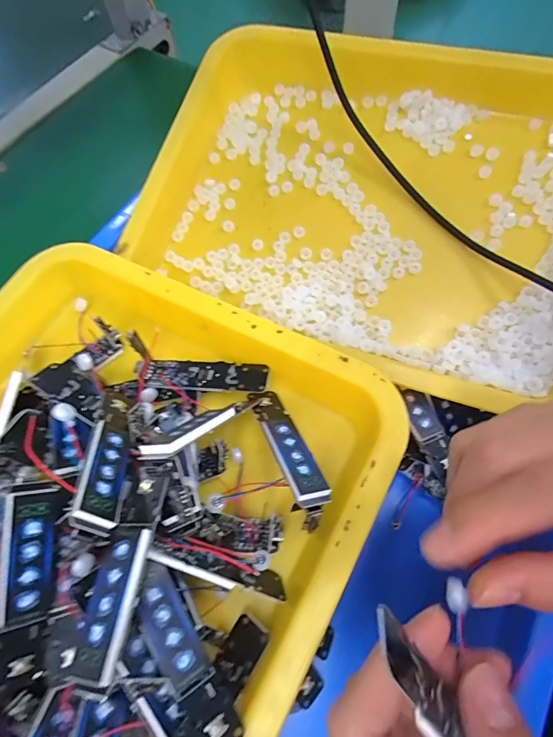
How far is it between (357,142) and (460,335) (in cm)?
16.9

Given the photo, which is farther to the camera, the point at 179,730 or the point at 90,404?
the point at 90,404

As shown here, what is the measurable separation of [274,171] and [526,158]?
0.187 meters

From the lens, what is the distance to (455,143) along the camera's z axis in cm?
32.4

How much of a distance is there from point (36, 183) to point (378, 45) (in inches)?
16.19

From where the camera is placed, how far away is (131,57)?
54.9 cm

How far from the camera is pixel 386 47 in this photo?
319 millimetres

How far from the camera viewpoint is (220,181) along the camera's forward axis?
34.4cm

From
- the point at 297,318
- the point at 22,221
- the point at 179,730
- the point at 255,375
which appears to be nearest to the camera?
the point at 179,730

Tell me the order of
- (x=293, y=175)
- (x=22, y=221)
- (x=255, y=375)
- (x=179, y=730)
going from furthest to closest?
(x=22, y=221)
(x=293, y=175)
(x=255, y=375)
(x=179, y=730)

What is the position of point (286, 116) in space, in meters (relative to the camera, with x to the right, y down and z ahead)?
(0.009, -0.209, 0.351)

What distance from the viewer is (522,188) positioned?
309mm

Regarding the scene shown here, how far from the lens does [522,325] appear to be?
27.9 centimetres

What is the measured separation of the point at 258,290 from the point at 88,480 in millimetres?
188

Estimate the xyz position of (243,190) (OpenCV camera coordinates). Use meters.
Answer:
(-0.027, -0.143, 0.339)

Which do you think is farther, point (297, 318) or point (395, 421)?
point (297, 318)

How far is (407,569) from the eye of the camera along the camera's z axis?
0.909 ft

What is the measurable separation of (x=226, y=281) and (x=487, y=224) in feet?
0.640

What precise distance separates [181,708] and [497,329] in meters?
0.270

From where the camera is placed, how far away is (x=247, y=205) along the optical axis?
1.104 feet

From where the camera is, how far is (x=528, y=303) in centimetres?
28.6

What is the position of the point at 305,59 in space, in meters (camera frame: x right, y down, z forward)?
(0.023, -0.253, 0.346)

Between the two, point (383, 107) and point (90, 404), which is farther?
point (383, 107)
